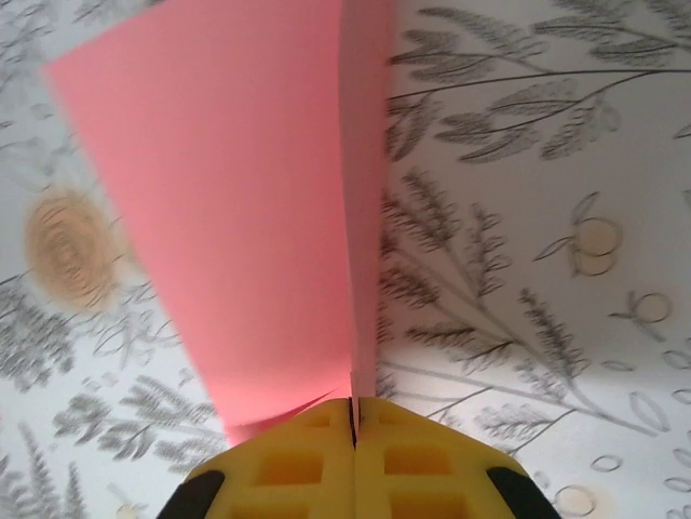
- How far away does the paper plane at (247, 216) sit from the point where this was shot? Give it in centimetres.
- Estimated at 11.3 cm.
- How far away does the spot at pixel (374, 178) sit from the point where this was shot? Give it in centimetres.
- Estimated at 10.5 cm.
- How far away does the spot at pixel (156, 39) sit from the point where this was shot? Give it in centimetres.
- Estimated at 11.5 cm.
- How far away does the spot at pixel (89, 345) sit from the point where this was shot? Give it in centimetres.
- Estimated at 15.2 cm.
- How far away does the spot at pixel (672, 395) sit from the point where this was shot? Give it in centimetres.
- Estimated at 9.8 cm.
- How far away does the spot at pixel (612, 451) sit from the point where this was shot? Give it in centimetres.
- Estimated at 10.4 cm.
